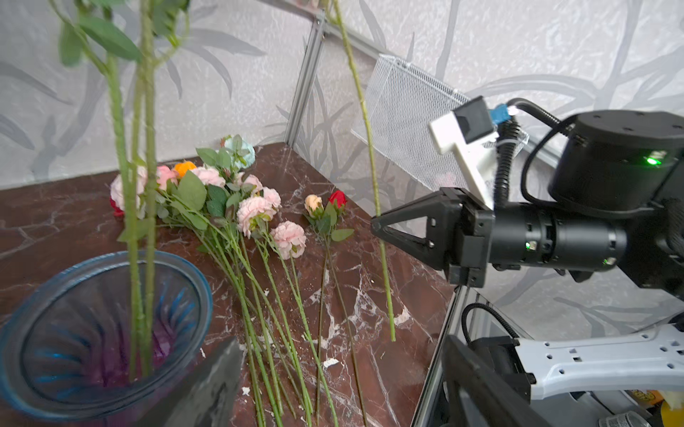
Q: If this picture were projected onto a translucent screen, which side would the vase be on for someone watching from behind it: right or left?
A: Right.
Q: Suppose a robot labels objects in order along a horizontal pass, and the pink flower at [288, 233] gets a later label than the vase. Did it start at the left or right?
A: Left.
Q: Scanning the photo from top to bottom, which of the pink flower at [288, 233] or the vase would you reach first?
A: The pink flower.
